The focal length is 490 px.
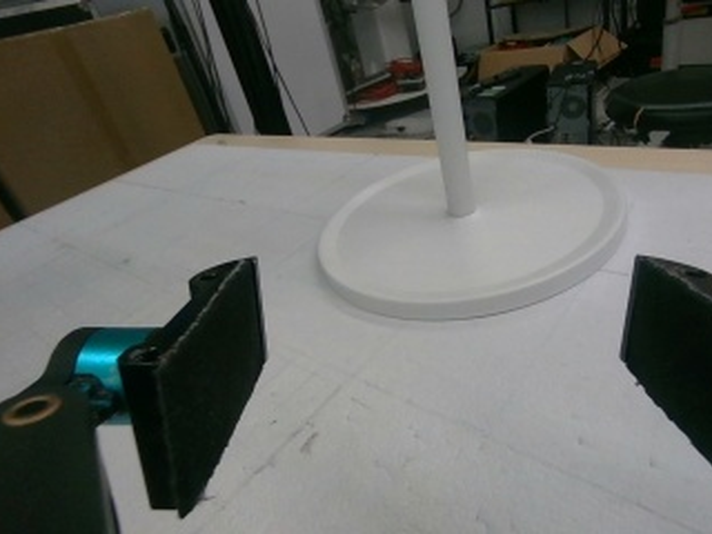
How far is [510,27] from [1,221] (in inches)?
101.17

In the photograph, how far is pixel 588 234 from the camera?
0.265 meters

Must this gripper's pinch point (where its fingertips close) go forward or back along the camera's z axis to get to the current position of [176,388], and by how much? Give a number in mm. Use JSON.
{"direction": "back", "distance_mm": 41}

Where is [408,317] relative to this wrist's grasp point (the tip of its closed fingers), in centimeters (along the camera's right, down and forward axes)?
(1.1, 2.1, 15.2)

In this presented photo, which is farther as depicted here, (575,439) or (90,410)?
(575,439)

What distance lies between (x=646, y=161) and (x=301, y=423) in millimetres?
333

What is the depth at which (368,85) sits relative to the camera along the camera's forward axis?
2970mm

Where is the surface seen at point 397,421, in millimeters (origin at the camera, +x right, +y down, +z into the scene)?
(18, 67, 208)

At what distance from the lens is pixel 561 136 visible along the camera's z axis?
165.3 centimetres

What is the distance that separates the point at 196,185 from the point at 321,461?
0.456 m

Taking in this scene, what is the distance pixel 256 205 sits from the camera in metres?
0.475

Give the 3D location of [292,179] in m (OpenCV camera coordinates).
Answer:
(-0.066, -0.093, 0.516)

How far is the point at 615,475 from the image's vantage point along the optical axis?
0.160 meters

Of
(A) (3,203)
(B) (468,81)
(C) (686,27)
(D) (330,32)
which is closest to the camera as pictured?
(A) (3,203)

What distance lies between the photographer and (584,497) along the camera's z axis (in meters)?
0.157

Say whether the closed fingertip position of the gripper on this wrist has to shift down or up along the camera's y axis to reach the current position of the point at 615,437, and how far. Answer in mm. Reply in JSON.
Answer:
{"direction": "down", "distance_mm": 57}

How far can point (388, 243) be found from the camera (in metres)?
0.320

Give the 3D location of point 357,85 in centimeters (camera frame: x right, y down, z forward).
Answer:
(1.1, -113.0, 301.5)

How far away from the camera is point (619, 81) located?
80.20 inches

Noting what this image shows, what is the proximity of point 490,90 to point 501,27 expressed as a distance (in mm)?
1380

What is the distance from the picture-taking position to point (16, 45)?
1.359 meters

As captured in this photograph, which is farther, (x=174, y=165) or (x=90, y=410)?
(x=174, y=165)

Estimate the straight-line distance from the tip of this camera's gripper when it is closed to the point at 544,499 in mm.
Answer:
100

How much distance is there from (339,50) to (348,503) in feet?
10.044

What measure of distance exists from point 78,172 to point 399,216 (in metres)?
1.462

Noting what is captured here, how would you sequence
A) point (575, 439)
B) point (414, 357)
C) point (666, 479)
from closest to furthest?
1. point (666, 479)
2. point (575, 439)
3. point (414, 357)
